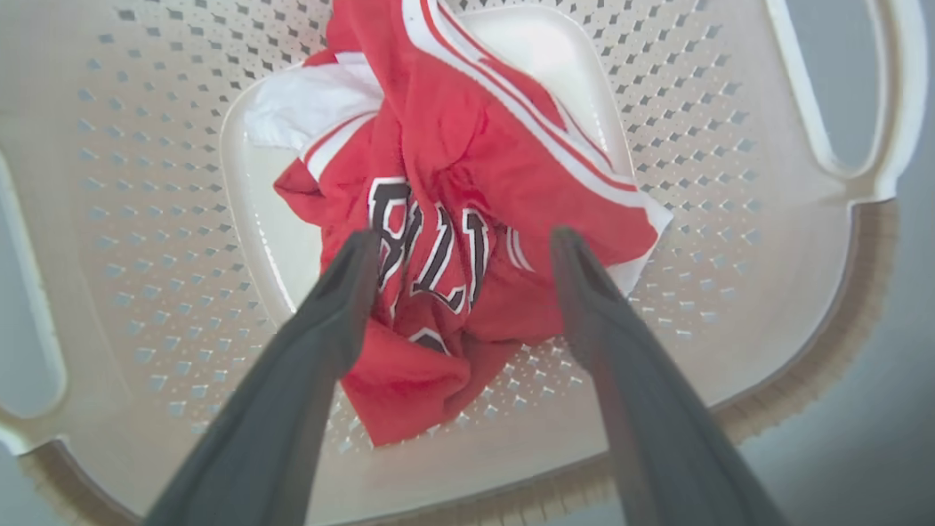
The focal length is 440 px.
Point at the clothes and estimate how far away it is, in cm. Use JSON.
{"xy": [457, 129], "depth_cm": 17.1}
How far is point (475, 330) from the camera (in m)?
0.21
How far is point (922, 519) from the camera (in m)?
0.30
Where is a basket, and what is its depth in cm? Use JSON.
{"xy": [707, 129], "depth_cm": 20.2}
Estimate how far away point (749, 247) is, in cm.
18.4
